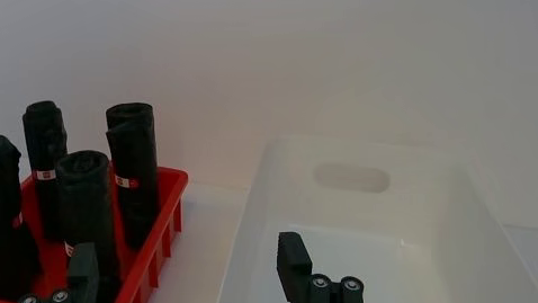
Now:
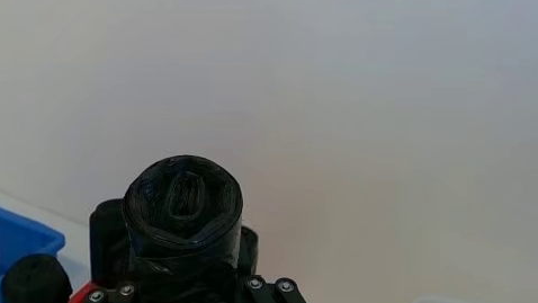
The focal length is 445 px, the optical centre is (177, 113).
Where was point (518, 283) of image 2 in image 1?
[335, 123]
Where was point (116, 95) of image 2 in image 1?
[26, 33]
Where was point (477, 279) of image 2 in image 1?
[311, 127]
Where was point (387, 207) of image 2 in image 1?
[248, 87]
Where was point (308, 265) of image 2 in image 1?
[200, 145]
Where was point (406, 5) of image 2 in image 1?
out of view
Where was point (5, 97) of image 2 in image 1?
out of view
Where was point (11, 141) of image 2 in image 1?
out of view
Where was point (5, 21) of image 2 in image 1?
out of view
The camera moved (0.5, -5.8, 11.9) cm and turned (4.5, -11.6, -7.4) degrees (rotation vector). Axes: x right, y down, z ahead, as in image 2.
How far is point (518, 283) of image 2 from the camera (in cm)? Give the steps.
Same point in image 1: (335, 123)
Lens distortion: small
With the camera's turn undone = (335, 123) rotated by (-4.5, 11.6, 7.4) degrees = (442, 190)
Disparity in y = 190 − 283 = -93 px
Pixels from centre = 190 − 113 = 77 px
Depth = (focal length × move down − pixels from centre × move ahead) ÷ disparity = (445 × (-5.8) − 77 × 11.9) ÷ (-93) = (-2581 − 916.3) ÷ (-93) = -3497.3 ÷ (-93) = 37.6 cm
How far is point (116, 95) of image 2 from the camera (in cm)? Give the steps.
Same point in image 1: (26, 33)
Lens distortion: small
With the camera's turn undone = (26, 33) rotated by (-4.5, 11.6, 7.4) degrees = (131, 59)
Disparity in y = 59 − 95 = -36 px
Pixels from centre = 59 − 113 = -54 px
Depth = (focal length × move down − pixels from centre × move ahead) ÷ disparity = (445 × (-5.8) − (-54) × 11.9) ÷ (-36) = (-2581 − (-642.6)) ÷ (-36) = -1938.4 ÷ (-36) = 53.8 cm
